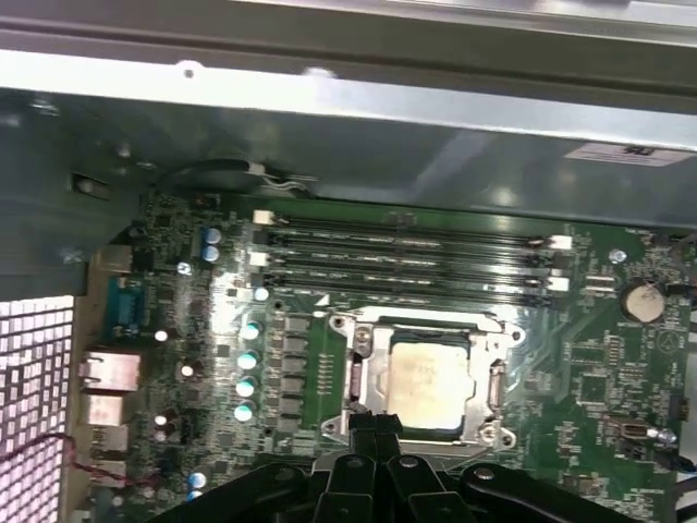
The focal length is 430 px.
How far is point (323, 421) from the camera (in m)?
0.229
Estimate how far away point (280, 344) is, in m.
0.228
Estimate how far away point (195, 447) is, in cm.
22.7
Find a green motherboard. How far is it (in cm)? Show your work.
Pixel: (521, 342)
Edge pixels: (141, 355), (683, 387)
Span in pixels = √((683 − 141)² + (387 − 355)²) = 543 px
Actual span ≈ 28.7 cm
Depth = focal length × actual span ÷ span in pixels = 430 × 28.7 ÷ 543 = 22.7 cm
